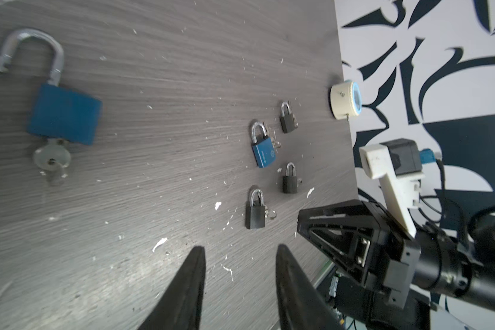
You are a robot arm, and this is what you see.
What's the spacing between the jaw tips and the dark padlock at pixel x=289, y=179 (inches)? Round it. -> 10 in.
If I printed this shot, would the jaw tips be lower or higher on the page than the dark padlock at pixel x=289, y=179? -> Lower.
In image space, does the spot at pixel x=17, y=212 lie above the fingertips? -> Yes.
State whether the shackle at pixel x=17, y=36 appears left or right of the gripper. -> Left.
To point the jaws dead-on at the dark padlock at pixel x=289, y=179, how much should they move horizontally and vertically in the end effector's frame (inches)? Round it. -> Right by 4 in, down by 5 in.
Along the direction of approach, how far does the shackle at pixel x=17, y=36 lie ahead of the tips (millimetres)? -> 101 mm.
